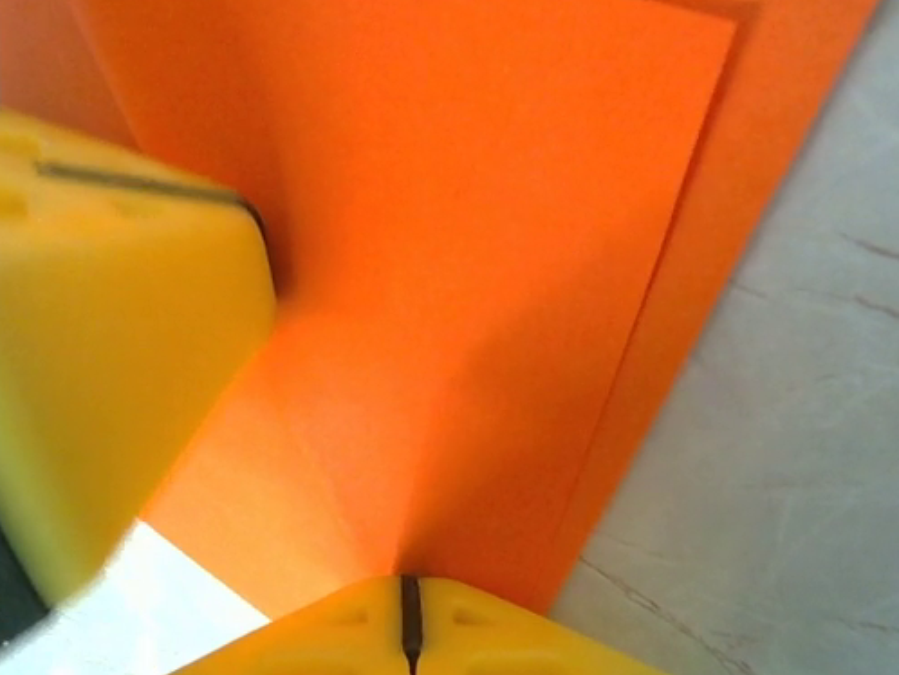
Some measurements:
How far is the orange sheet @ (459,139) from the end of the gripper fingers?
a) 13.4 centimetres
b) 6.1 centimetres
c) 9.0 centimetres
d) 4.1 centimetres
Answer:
b
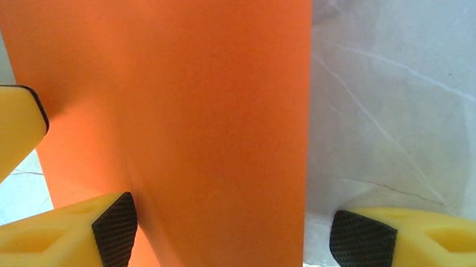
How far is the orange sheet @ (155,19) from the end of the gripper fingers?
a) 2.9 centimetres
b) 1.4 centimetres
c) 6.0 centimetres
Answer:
c
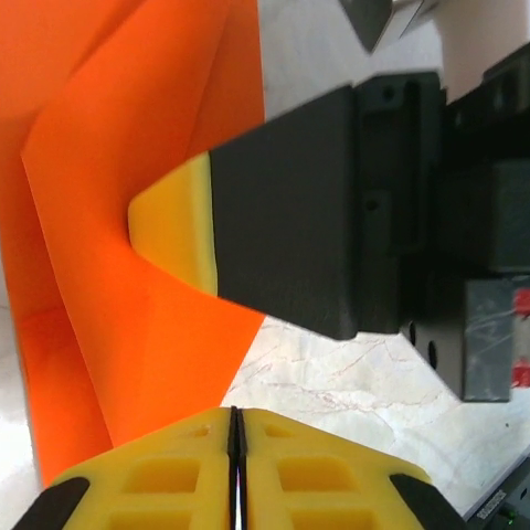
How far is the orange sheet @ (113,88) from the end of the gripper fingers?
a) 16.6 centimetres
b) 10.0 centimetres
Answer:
b
